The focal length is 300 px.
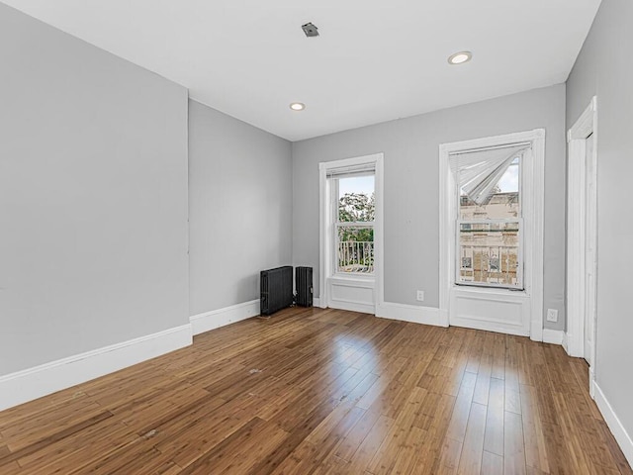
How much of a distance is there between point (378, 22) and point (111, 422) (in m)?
3.24

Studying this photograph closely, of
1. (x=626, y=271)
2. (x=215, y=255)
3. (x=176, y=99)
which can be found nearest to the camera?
(x=626, y=271)

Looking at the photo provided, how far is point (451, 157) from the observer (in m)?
3.76

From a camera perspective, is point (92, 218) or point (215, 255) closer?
point (92, 218)

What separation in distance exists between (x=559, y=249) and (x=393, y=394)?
2.38 meters

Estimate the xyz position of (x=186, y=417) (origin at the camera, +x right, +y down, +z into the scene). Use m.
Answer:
(-0.84, 1.16, 1.95)

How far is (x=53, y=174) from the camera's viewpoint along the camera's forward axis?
2256 mm

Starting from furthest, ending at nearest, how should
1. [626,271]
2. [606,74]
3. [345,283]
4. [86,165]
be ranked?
[345,283] > [86,165] > [606,74] > [626,271]

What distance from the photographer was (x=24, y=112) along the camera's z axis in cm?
212

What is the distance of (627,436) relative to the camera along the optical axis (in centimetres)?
156

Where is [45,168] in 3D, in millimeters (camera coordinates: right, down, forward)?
(-1980, -503, 2217)

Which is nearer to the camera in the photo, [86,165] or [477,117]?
[86,165]

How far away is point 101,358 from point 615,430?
354 cm

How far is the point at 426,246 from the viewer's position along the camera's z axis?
12.7ft

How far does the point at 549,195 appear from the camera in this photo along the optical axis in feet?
10.4

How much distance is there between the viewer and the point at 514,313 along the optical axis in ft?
11.2

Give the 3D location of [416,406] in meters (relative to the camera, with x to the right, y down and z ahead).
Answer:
(0.68, 1.14, 2.05)

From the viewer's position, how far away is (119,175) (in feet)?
8.62

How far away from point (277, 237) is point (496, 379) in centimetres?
332

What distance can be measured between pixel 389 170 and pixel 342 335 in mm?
2259

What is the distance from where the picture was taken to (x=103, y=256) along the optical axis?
252 cm

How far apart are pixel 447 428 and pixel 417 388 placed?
474 mm

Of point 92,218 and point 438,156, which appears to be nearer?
point 92,218
